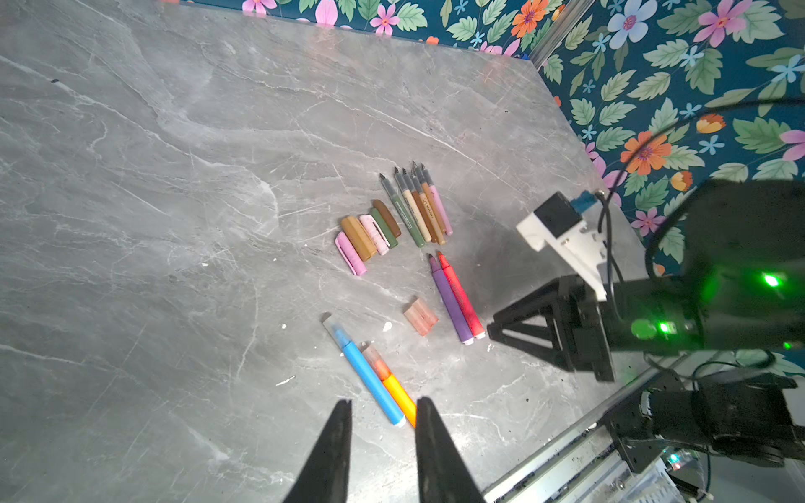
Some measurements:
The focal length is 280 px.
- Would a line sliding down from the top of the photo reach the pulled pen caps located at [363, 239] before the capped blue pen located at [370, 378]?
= yes
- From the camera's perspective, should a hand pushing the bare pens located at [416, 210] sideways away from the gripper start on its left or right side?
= left
